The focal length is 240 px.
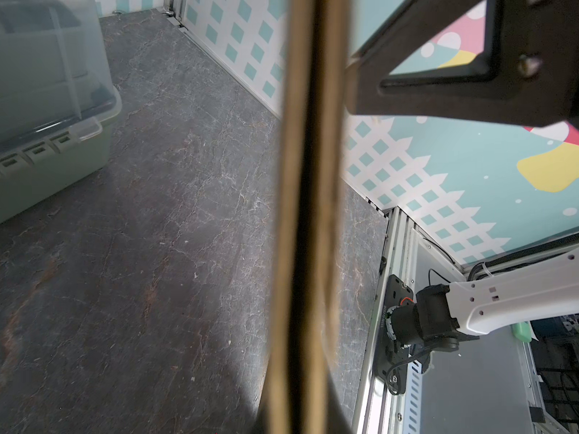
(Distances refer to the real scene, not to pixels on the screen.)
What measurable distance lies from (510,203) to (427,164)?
205 millimetres

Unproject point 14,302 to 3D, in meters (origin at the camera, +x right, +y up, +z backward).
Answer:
(-0.268, -0.078, -0.253)

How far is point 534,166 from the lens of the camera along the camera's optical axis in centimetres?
47.1

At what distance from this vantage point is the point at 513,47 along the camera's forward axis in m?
0.077

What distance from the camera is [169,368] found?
28.8cm

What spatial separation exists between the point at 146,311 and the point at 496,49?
1.197ft

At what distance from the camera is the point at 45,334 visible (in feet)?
0.832

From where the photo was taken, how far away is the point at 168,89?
45.4 cm

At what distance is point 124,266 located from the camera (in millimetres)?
309

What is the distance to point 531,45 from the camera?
0.244 ft

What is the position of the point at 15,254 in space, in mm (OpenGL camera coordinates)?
(-284, -36, -267)

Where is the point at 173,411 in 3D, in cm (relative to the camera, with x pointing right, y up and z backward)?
(-12.5, -19.7, -27.5)

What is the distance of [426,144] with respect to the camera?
53.6 centimetres

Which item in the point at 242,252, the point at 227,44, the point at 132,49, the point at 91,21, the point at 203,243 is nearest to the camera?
the point at 91,21

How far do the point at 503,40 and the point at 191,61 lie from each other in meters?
0.577

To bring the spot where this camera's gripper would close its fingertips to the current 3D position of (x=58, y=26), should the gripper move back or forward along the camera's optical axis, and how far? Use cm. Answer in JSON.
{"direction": "forward", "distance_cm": 8.7}

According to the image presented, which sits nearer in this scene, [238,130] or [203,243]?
[203,243]

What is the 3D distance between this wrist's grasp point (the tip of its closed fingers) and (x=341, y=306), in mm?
369

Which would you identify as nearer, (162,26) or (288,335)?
(288,335)

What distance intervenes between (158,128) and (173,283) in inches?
9.61

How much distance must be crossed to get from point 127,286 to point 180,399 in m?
0.135

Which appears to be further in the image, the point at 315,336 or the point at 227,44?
the point at 227,44

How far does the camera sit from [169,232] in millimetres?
351

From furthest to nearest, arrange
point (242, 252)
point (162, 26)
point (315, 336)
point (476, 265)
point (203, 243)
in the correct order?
1. point (476, 265)
2. point (162, 26)
3. point (242, 252)
4. point (203, 243)
5. point (315, 336)

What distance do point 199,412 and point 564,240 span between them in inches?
30.81

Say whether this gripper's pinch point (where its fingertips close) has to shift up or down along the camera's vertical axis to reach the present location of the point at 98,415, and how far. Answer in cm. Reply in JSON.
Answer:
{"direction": "down", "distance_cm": 13.1}

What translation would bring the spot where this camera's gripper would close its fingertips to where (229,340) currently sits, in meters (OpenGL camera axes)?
(-0.084, -0.105, -0.234)
